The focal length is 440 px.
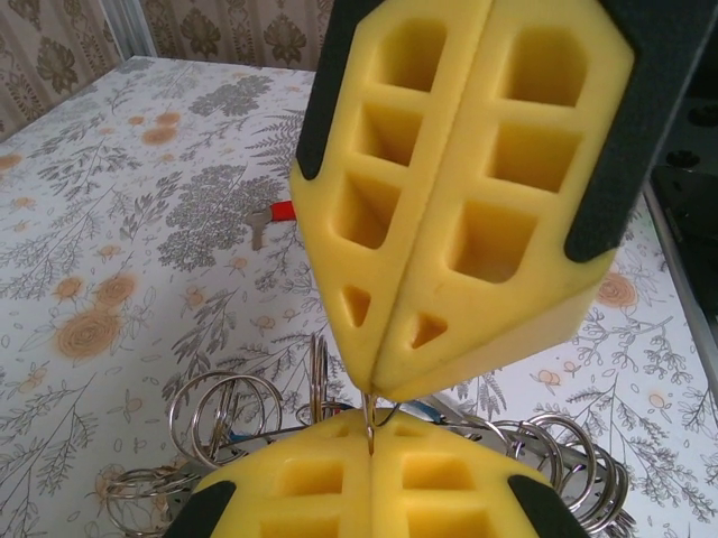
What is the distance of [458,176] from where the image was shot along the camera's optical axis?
6.1cm

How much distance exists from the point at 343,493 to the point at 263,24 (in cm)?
73.5

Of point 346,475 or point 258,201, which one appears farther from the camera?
point 258,201

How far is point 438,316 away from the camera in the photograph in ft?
0.204

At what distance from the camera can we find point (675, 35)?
5.0 centimetres

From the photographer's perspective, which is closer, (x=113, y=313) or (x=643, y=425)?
(x=643, y=425)

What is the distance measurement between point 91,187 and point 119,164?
0.044 m

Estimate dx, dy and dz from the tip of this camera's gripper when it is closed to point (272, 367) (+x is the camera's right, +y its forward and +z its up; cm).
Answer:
(-6.4, 20.5, -3.2)

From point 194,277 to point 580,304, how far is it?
13.45 inches

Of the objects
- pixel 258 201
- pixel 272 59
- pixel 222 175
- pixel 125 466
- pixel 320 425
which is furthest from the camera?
pixel 272 59

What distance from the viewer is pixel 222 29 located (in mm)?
678

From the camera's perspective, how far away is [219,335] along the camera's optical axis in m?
0.317

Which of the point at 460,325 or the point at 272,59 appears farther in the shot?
the point at 272,59

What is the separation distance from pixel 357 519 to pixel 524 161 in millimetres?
53

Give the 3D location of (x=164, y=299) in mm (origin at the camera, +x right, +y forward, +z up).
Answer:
(-155, 340, -24)

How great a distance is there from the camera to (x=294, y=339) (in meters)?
0.315

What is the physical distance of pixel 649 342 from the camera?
31.1 cm

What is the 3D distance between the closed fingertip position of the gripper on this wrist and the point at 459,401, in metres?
0.202

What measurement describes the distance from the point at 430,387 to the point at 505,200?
32 millimetres

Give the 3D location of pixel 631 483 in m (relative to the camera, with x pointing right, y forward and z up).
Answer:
(0.152, 0.246, -0.122)

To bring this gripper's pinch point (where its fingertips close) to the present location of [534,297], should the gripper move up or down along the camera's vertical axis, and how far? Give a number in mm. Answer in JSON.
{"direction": "up", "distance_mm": 31}

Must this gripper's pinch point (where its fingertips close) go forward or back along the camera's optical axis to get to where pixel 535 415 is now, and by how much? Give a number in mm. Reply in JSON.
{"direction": "forward", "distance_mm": 180}

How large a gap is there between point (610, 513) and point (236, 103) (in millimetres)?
566

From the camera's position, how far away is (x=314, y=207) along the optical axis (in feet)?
0.232

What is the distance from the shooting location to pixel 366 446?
73 millimetres

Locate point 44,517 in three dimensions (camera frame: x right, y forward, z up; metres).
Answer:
(-0.173, 0.235, -0.135)

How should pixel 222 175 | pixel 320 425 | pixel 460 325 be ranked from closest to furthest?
pixel 460 325 → pixel 320 425 → pixel 222 175
